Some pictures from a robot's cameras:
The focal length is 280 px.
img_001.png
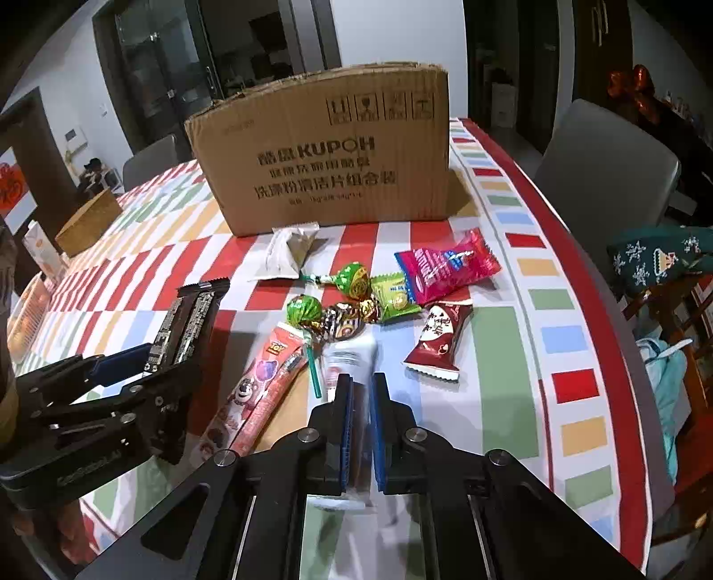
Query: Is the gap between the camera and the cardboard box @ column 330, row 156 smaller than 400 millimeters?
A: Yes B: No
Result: A
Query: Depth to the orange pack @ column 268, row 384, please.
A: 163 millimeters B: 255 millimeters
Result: A
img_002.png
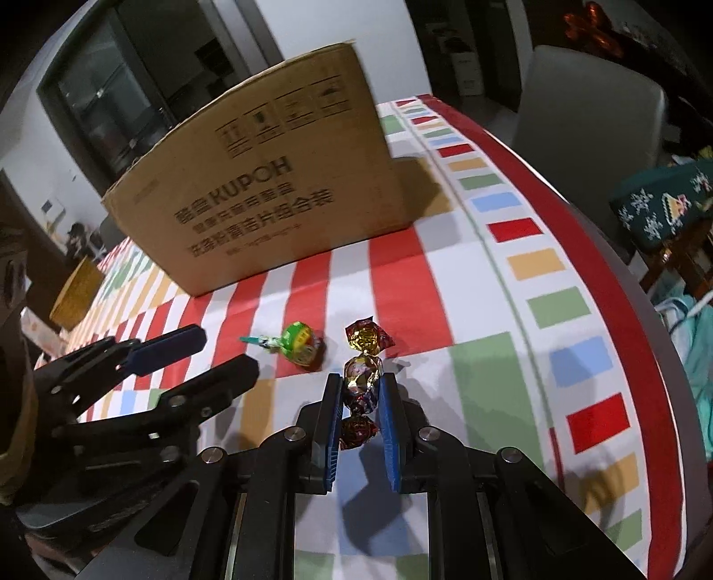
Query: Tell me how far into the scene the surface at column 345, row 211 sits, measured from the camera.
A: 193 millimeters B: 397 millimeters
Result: A
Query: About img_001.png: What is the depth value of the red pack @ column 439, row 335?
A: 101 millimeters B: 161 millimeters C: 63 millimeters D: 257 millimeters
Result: B
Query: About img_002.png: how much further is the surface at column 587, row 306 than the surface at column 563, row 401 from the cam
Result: 20 millimeters.
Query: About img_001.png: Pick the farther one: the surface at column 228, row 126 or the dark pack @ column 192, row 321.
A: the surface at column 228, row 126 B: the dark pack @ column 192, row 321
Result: A
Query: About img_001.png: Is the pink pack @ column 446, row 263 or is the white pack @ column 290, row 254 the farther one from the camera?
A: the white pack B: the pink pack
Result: A
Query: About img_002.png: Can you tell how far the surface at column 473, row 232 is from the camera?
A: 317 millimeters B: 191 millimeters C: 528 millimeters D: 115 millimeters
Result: B
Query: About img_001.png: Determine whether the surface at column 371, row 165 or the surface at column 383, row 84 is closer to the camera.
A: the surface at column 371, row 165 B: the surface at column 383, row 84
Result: B
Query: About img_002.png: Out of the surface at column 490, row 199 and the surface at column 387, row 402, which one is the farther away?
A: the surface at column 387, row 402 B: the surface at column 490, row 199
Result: B
